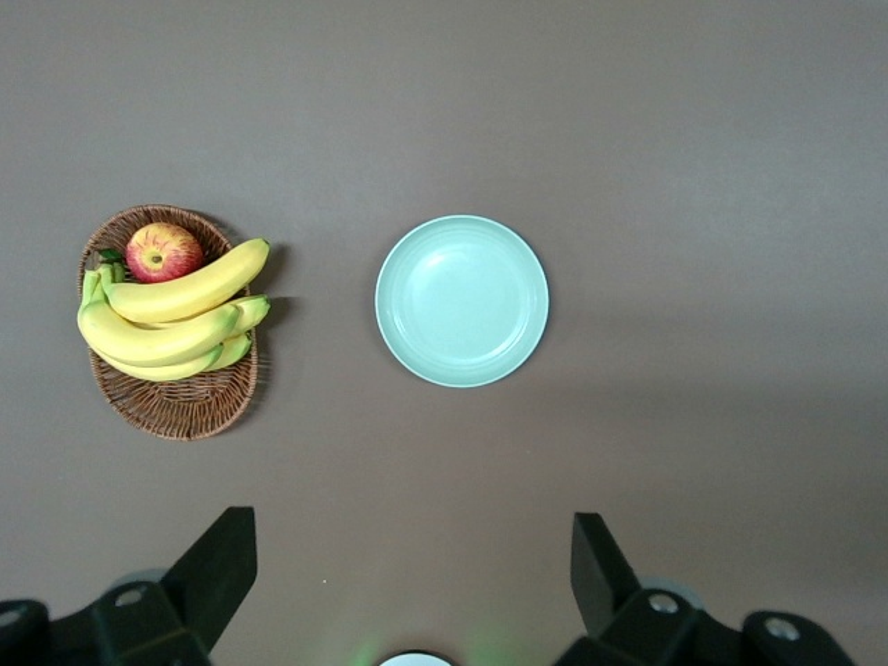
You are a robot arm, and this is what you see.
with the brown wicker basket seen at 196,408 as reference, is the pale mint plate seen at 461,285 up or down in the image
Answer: Up
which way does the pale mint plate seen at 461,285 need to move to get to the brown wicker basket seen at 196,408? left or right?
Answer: Left
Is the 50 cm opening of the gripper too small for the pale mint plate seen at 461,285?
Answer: No
